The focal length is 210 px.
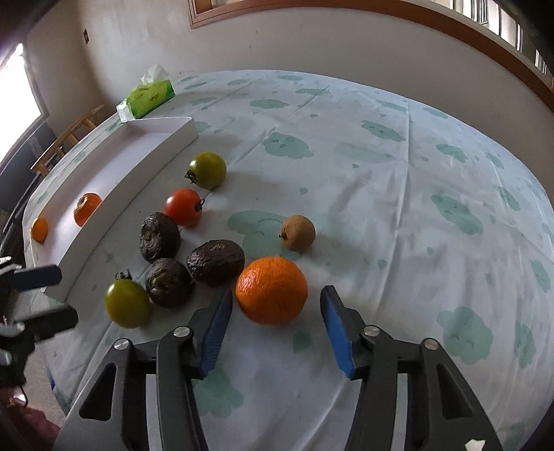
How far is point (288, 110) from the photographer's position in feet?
0.934

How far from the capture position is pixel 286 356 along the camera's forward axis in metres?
0.113

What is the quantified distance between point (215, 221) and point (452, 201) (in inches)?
9.45

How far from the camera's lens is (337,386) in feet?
0.325

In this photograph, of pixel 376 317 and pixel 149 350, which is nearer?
pixel 149 350

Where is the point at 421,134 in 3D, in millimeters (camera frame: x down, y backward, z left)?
(-153, -241, -220)

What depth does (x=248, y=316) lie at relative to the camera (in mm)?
110

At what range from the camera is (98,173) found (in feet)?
0.829

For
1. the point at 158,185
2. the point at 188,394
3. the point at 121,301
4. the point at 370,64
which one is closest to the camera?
the point at 188,394

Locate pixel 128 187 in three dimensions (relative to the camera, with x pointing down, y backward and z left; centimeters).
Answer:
(-5.3, -19.1, 16.2)

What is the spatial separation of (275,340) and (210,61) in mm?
1084

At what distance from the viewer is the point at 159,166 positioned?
0.223 m

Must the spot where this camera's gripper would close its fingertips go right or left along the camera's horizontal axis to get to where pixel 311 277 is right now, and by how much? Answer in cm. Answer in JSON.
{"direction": "right", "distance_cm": 2.3}

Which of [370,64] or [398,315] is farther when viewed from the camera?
[370,64]

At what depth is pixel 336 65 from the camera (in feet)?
1.665

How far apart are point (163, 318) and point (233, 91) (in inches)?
17.09

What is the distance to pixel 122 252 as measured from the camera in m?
0.164

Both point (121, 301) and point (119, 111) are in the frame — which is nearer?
point (121, 301)

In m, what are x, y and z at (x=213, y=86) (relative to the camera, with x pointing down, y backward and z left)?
(-0.367, -0.416, 0.153)

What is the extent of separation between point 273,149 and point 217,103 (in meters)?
0.212

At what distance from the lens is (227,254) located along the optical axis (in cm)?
12.7

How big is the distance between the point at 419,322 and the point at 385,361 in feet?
0.277

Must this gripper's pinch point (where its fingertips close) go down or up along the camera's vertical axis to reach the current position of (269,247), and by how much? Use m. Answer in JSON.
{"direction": "up", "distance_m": 0.028}

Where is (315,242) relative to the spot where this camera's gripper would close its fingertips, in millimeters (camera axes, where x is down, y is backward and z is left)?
(-32, -26, -28)

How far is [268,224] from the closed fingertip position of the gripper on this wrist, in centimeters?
5.9

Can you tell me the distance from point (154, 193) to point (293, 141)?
16.8 cm

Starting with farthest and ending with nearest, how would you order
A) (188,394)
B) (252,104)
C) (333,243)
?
(252,104)
(333,243)
(188,394)
